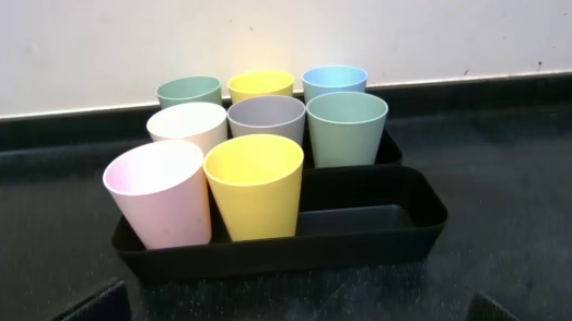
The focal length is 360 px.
Query: Where would the black tray seen at [372, 212] land, top or bottom, once the image is given a quarter-turn clockwise?
Result: bottom
Query: Which direction, right or left in the image, do you nudge the pink cup seen at [153, 179] to move it farther from the yellow cup seen at [254, 164]?
Result: left
Query: After releasing the yellow cup seen at [254, 164], which way in the camera image should the wrist move to get to the pink cup seen at [153, 179], left or right?
Result: left
Query: If this photo were flipped upside down, would the yellow cup seen at [254, 164] appear below the light blue cup seen at [341, 74]?
Result: no
